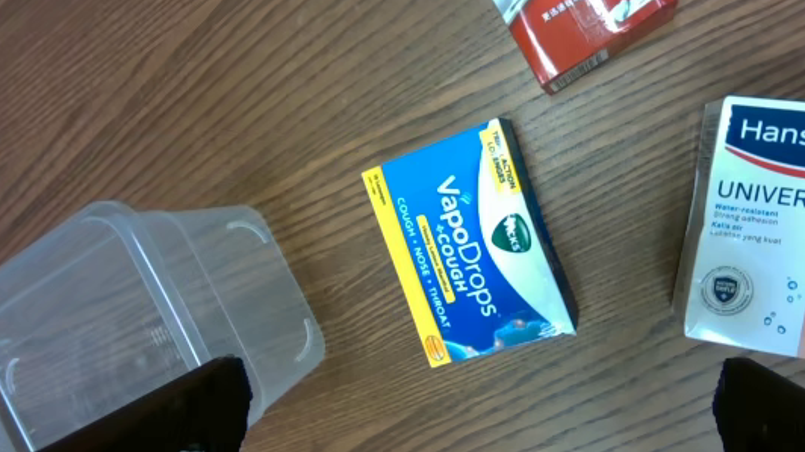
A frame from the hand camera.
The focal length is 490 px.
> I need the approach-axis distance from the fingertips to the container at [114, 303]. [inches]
approx. 5.3 inches
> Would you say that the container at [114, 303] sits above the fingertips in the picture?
yes
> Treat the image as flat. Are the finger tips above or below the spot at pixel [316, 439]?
above
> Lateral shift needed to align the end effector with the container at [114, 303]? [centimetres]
left by 18.7 centimetres
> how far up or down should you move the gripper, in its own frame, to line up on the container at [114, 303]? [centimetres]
down by 7.9 centimetres
